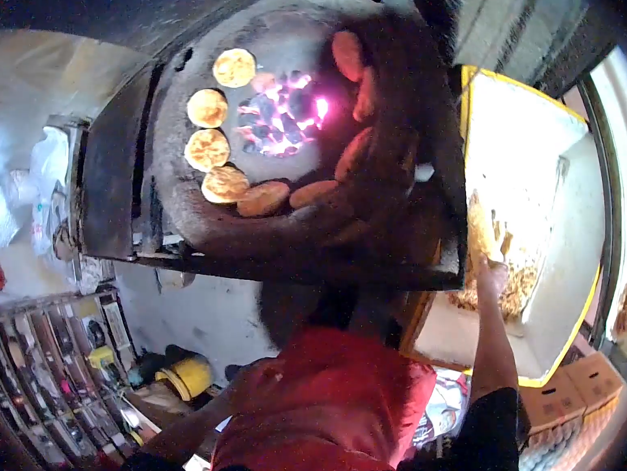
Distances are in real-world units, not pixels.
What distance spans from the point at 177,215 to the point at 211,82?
1.199 feet

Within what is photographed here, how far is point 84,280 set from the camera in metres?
1.424

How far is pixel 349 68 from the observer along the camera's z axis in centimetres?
39.6

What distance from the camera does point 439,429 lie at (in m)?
0.667

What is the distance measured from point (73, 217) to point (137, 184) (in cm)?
61.0

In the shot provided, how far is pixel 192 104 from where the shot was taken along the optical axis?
477 millimetres

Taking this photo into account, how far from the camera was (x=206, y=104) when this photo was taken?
0.493 metres

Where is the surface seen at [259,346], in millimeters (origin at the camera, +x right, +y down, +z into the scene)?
(-297, 635, 1302)

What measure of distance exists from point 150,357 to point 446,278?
231.2 centimetres

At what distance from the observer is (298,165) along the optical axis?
49.7 centimetres

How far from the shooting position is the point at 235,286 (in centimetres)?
123.4

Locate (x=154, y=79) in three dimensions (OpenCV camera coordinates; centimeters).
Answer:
(-42.6, -44.0, 48.4)

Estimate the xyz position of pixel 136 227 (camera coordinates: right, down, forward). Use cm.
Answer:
(-42.1, -2.2, 48.8)

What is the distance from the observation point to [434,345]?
456mm

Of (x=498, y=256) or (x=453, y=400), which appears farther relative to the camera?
(x=453, y=400)

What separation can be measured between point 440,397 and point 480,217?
0.732 meters

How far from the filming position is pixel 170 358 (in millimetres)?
1555

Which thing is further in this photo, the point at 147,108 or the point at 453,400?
the point at 453,400

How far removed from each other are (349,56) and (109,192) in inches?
28.43

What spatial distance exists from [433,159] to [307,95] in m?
0.305
